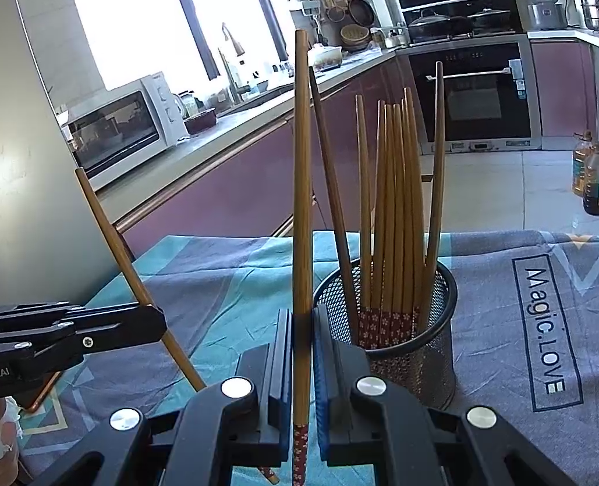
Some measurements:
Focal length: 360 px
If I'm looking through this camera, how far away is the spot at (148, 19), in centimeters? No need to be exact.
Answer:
136 cm.
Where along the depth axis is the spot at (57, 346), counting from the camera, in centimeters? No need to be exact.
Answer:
12 cm.
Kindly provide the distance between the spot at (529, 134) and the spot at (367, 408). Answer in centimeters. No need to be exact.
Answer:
243 cm.
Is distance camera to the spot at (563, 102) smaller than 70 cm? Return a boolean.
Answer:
False
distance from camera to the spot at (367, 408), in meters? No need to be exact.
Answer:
0.07 m.
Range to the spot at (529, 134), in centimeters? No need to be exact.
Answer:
188 cm.
